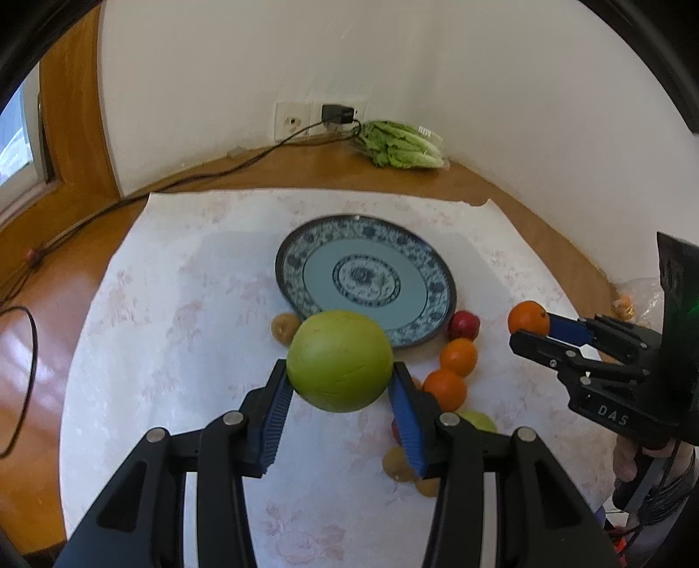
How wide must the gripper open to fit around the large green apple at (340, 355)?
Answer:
4.4 cm
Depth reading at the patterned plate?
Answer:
27.6 cm
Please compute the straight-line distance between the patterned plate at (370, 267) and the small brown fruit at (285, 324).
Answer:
11.8 cm
